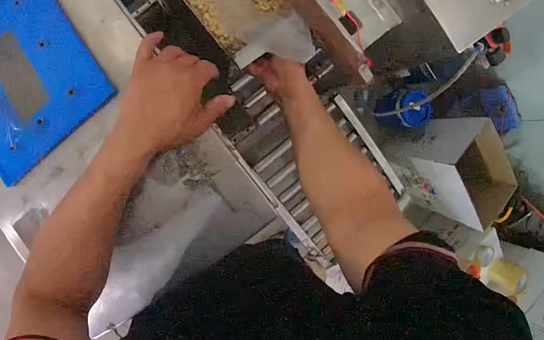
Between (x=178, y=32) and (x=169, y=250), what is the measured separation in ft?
2.944

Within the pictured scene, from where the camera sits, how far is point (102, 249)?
31.3 centimetres

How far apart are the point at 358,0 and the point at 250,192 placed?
1.361 feet

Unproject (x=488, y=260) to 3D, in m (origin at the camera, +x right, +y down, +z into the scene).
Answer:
(0.999, 0.446, 1.235)

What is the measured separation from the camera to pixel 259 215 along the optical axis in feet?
1.407

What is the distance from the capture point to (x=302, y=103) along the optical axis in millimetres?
516

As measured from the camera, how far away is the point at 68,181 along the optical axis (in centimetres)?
38.3

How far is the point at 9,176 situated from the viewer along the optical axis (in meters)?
0.348

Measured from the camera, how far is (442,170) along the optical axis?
111.6 cm

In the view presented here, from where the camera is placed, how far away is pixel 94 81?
364mm

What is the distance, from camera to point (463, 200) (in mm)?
1092

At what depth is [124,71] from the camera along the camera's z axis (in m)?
0.374

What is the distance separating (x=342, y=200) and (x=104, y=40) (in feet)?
1.209

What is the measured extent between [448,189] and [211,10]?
105.9cm

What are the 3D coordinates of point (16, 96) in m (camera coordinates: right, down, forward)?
(-0.339, -0.088, 0.335)

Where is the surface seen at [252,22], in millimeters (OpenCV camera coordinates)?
(-34, -297, 618)

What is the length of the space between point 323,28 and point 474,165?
86.8 centimetres
